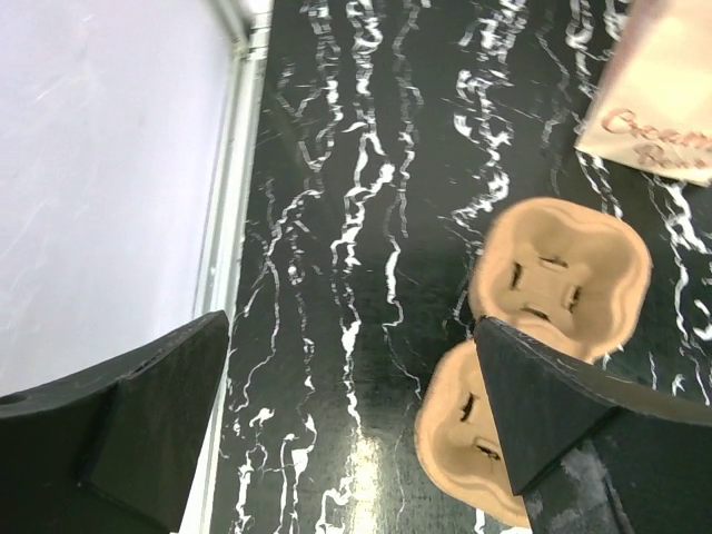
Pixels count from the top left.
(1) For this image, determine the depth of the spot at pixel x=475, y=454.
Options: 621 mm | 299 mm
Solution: 299 mm
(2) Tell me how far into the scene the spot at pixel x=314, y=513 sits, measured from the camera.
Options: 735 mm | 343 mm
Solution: 343 mm
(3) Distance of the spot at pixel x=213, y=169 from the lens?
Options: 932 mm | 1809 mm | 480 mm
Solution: 480 mm
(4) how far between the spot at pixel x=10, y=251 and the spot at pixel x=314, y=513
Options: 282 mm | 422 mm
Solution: 282 mm
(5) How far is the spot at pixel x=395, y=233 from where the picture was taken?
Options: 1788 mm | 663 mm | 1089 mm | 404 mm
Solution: 404 mm
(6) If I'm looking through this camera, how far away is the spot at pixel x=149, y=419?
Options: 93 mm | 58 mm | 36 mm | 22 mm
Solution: 93 mm
